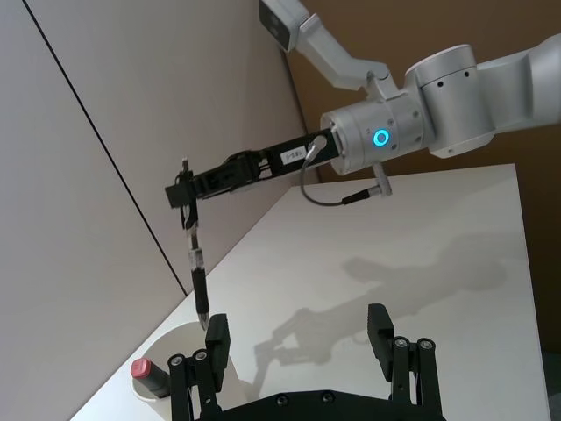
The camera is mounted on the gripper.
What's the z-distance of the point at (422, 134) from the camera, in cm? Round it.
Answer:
About 31 cm.
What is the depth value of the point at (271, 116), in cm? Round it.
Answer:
About 85 cm.
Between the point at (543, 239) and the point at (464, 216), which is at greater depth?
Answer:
The point at (543, 239).
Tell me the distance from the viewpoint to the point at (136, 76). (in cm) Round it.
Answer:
About 54 cm.
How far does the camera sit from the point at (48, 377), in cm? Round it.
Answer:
About 41 cm.
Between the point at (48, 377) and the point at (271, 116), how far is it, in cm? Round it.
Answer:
About 66 cm.
